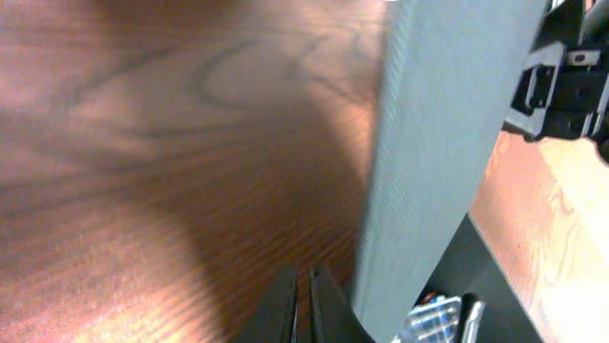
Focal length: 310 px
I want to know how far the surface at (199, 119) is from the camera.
It's 22.8 cm away.
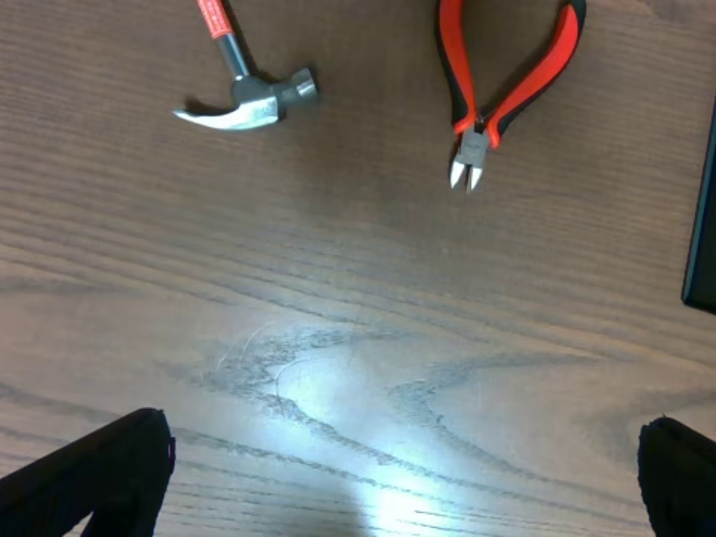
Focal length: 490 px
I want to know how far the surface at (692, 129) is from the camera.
It's 23.6 cm away.
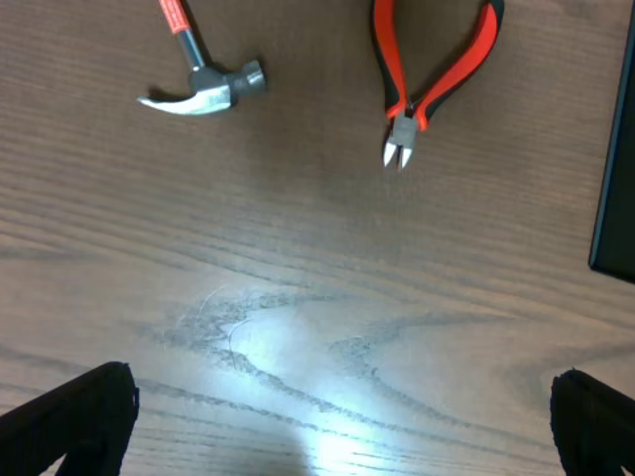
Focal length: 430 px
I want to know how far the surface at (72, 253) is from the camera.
It's 25.0 cm away.
